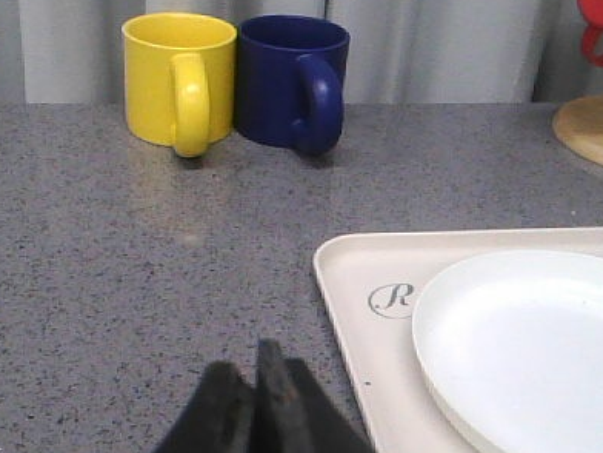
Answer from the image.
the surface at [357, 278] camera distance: 0.452 metres
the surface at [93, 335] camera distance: 0.388 metres
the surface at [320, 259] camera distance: 0.452 metres
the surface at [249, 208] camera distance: 0.513 metres
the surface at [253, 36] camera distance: 0.623 metres
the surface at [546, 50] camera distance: 0.719 metres
